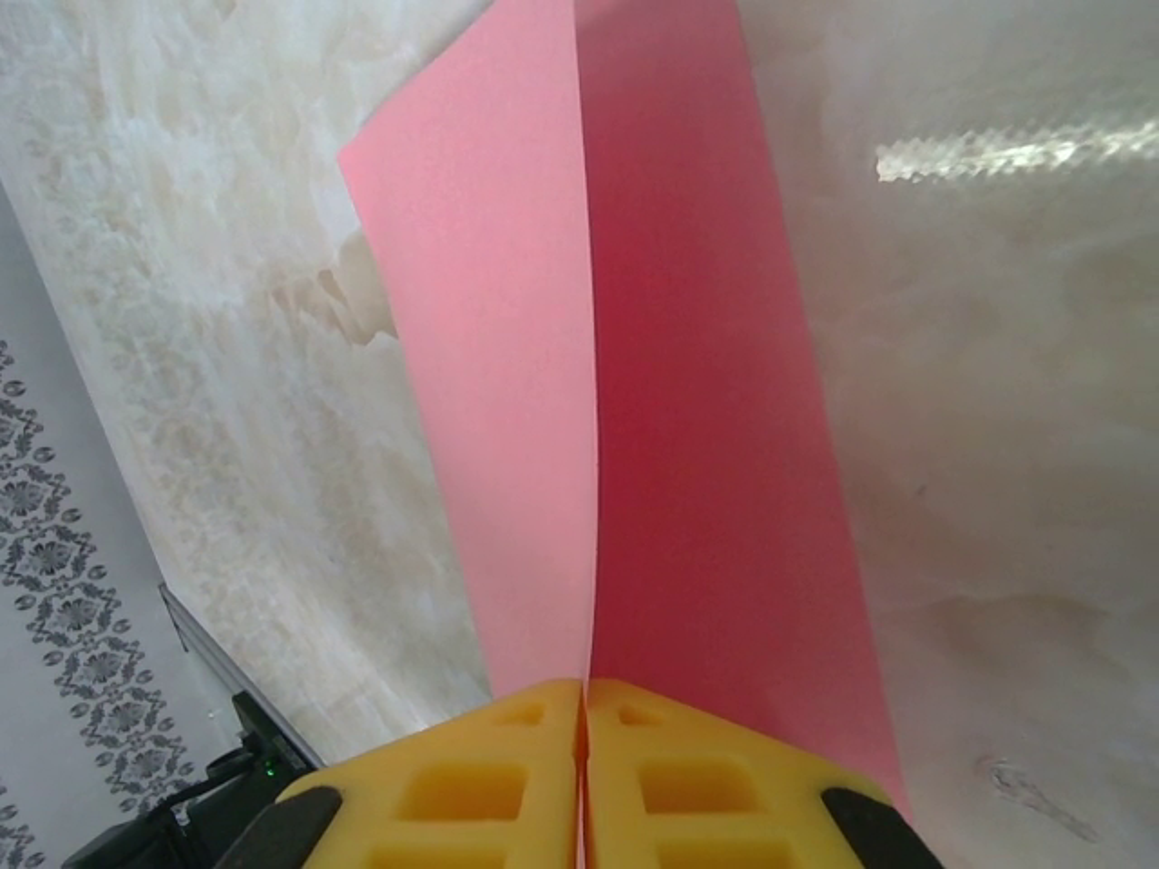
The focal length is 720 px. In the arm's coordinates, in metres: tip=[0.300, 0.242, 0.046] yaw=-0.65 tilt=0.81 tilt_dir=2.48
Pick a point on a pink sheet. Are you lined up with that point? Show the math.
Pink sheet: at (721, 574)
Where the gripper would land, going straight down: (737, 597)
Error right in the picture ≈ -0.004 m
Error up in the picture ≈ 0.003 m
Picture right, in the arm's axes = (cos(yaw), sin(yaw)) = (cos(-0.65), sin(-0.65)) = (0.796, -0.605)
Picture up, in the arm's axes = (-sin(yaw), cos(yaw)) = (0.605, 0.796)
Move = error right × picture right + error up × picture up = -0.004 × (0.796, -0.605) + 0.003 × (0.605, 0.796) = (-0.001, 0.005) m
Goal = tip + move = (0.300, 0.242) + (-0.001, 0.005) = (0.299, 0.247) m
Length of the move = √((-0.001)² + 0.005²) = 0.005 m
Lined up (within 0.02 m)? 0.005 < 0.02, so yes
